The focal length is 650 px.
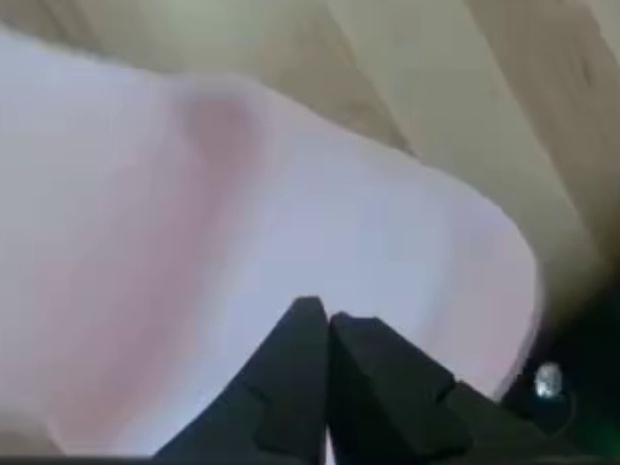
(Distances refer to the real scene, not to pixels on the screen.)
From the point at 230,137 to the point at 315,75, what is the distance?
41 millimetres

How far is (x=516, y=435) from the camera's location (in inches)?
2.52

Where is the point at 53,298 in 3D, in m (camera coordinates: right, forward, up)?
(-0.069, 0.171, -0.018)

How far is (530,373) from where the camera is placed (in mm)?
213

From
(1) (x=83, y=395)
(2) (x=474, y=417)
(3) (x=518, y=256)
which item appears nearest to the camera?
(2) (x=474, y=417)

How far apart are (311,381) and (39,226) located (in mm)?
119

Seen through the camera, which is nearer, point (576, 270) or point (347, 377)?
point (347, 377)

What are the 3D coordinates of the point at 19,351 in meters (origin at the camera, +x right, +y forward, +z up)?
(-0.079, 0.171, -0.032)

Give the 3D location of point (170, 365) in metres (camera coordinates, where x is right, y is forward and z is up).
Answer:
(-0.039, 0.179, -0.037)

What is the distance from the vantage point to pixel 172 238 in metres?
0.178

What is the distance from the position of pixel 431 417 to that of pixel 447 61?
0.174 meters

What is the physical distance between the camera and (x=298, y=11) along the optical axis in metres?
0.203

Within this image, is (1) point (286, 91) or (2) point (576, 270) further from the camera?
(2) point (576, 270)

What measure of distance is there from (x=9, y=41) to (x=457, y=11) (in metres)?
0.143

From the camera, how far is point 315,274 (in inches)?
7.52

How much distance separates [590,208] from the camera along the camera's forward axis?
239 millimetres

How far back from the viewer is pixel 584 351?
0.709 ft

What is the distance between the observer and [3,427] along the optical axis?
0.571ft

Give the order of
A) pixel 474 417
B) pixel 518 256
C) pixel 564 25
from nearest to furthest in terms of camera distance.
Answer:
1. pixel 474 417
2. pixel 518 256
3. pixel 564 25

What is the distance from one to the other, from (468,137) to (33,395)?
15.8 centimetres

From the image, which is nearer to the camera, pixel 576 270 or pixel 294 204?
pixel 294 204

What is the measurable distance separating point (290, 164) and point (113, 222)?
53 mm

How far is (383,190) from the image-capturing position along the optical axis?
0.196 meters
